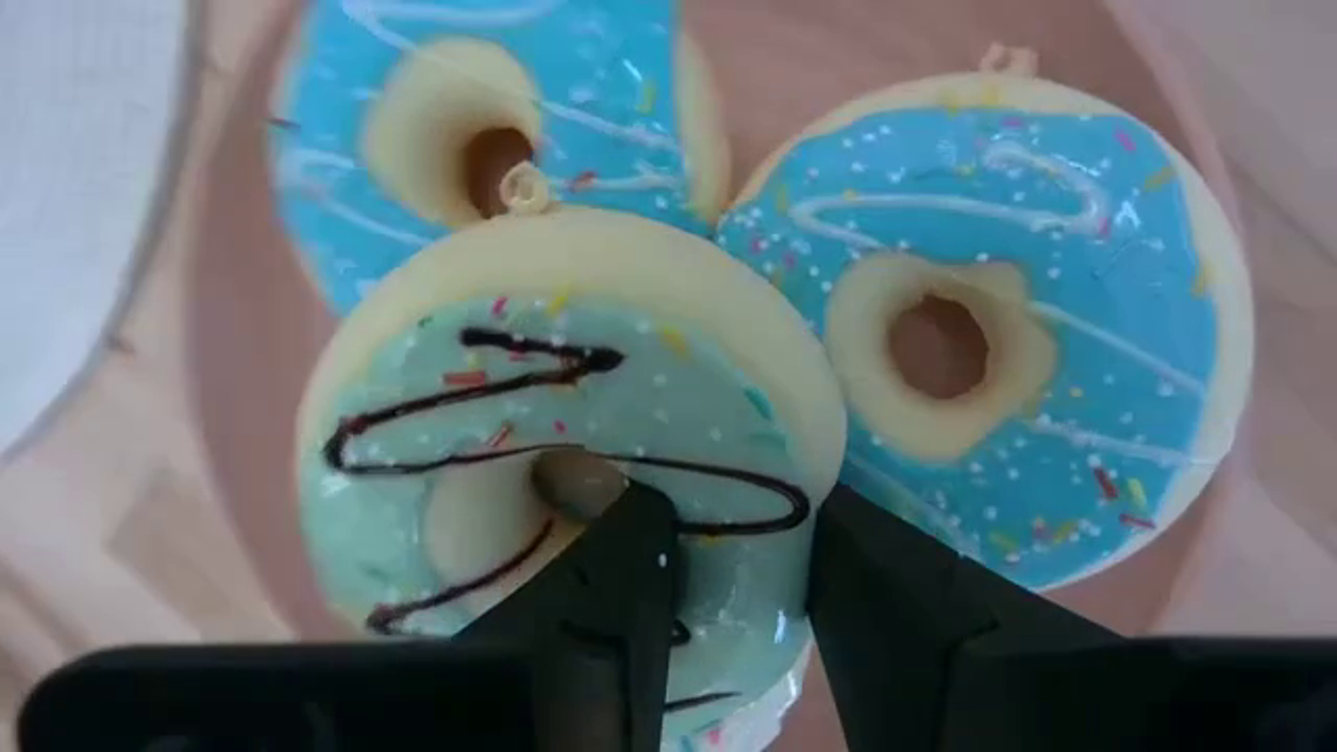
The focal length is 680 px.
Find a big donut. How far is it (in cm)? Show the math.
Location: (976, 195)
Edge pixels: (897, 85), (1138, 546)
Apparent span = √((1138 - 897)² + (546 - 85)²) = 520 px
Physical span ≈ 7.4 cm
Depth = focal length · physical span / apparent span = 680 · 7.4 / 520 = 9.7 cm
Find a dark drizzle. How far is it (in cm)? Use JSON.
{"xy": [581, 362], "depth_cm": 8.3}
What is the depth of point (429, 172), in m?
0.115
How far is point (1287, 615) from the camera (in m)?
0.126
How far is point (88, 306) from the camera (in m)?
0.173
